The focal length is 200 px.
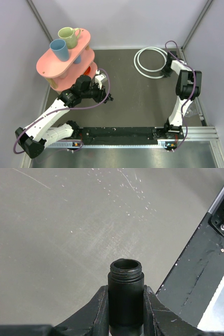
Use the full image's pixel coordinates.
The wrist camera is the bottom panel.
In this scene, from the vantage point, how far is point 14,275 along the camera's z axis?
30.7cm

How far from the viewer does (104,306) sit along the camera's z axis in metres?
0.103

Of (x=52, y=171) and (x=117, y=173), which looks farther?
(x=117, y=173)

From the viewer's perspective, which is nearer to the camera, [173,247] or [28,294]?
[28,294]

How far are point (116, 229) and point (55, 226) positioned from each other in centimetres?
10.6

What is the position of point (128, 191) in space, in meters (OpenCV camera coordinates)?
(0.032, -0.114, 0.385)

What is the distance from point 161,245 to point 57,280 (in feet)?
0.678

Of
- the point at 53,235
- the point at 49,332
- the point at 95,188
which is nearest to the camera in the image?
the point at 49,332

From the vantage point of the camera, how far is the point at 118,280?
0.122 meters

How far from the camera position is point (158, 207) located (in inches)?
15.82

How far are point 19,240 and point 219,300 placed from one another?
417 millimetres

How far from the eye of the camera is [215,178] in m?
0.462

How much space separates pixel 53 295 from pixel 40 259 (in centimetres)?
6.1

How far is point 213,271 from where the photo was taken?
42.5cm

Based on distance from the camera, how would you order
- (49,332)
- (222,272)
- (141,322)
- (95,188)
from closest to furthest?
(49,332)
(141,322)
(95,188)
(222,272)

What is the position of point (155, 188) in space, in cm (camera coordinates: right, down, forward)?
(8.8, -12.8, 40.5)

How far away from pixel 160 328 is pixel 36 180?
330 mm

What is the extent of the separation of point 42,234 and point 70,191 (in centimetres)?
8.8

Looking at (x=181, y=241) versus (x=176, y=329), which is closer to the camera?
(x=176, y=329)

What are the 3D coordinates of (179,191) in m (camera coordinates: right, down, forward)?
(0.144, -0.130, 0.424)

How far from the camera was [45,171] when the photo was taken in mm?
342

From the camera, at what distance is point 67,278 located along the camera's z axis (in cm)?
33.0

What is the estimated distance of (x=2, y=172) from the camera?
1.053ft
